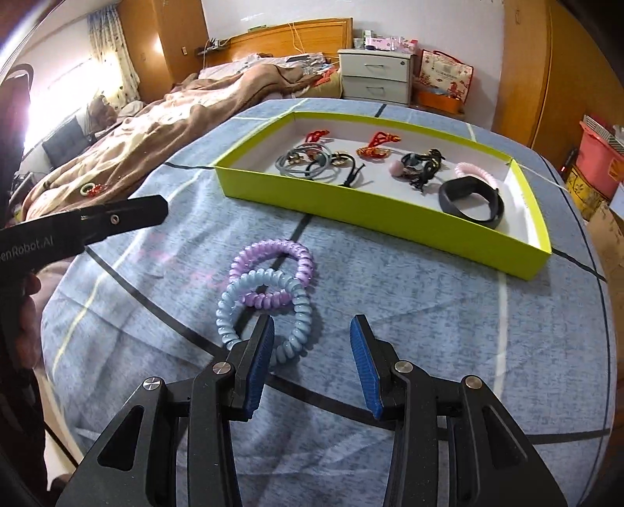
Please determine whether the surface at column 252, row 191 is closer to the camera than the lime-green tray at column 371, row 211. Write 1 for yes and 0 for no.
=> 0
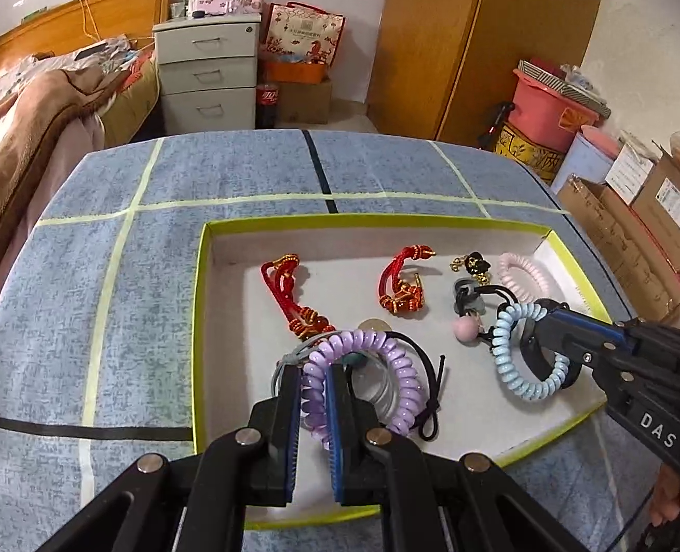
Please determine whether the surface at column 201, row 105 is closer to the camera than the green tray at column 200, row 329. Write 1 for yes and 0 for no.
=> 0
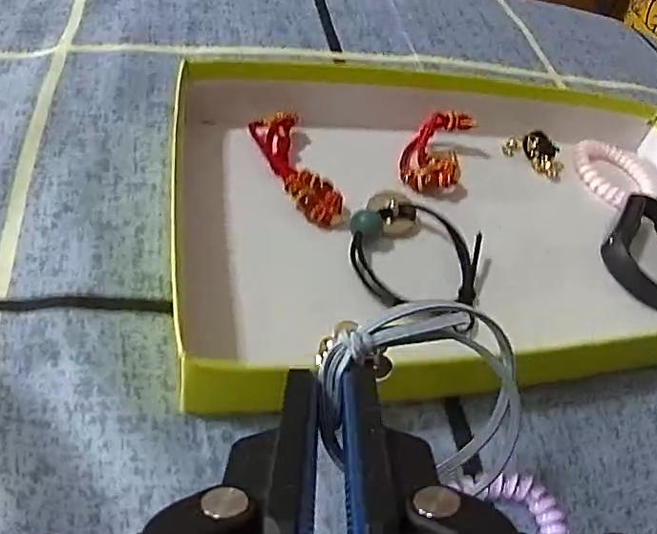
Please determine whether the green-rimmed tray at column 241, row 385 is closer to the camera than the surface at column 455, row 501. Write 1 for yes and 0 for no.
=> 0
